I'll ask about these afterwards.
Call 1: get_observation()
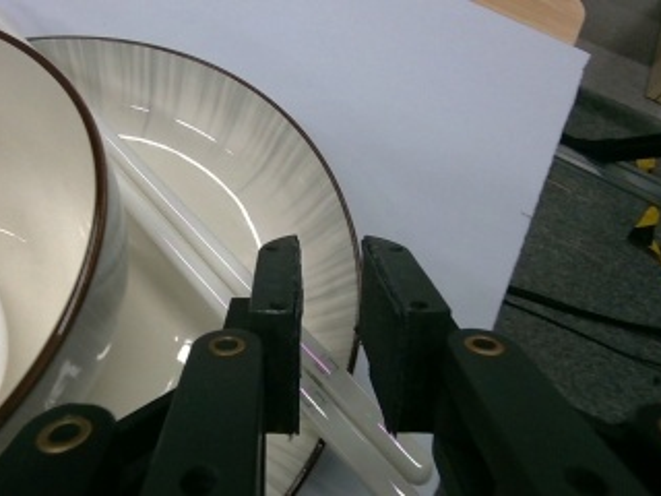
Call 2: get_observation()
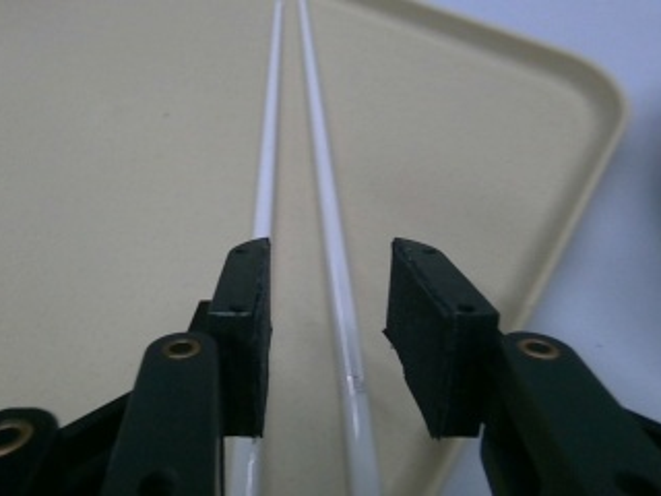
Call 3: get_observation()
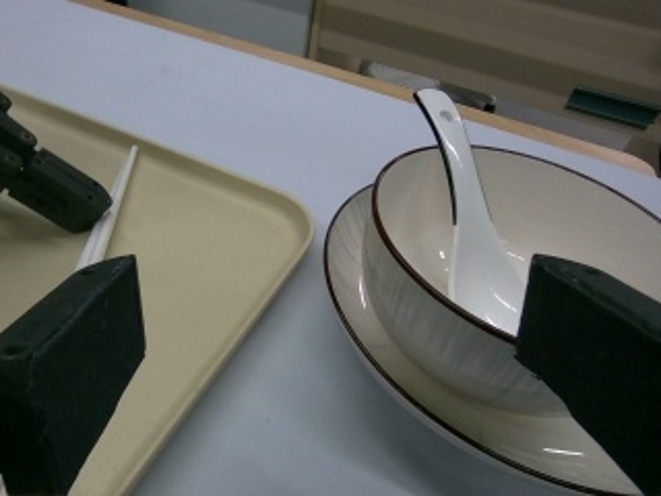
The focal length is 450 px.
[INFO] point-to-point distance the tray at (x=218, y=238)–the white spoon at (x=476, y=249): 0.13m.
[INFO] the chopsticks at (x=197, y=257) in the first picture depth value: 0.13m.
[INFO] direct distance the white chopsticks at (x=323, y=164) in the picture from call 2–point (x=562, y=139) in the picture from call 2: 0.10m.
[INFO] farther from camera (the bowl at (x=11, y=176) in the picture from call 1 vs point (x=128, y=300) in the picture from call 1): Point (x=128, y=300) in the picture from call 1.
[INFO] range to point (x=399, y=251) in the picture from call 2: 0.10m.
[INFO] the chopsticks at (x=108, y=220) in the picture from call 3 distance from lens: 0.22m.
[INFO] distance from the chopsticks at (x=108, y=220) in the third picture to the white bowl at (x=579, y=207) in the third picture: 0.22m.
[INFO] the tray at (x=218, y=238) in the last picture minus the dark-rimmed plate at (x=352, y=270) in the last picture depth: 0.04m.
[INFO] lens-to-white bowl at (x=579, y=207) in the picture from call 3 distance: 0.20m.
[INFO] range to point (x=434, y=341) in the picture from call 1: 0.08m.
